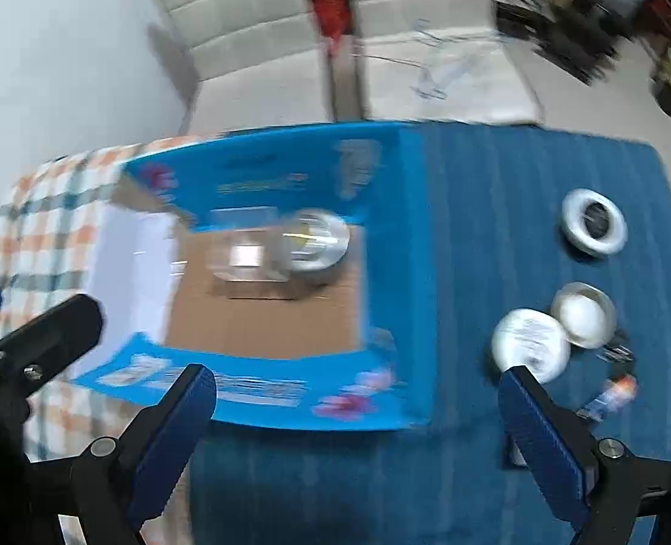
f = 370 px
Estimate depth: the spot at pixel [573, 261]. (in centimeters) 33.3
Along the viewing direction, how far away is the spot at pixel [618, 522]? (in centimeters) 4.3
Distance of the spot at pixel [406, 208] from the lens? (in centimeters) 28.4
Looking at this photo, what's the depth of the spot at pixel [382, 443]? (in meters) 0.324
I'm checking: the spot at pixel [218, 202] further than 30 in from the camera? No.
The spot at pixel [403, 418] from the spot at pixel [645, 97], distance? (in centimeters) 179.6
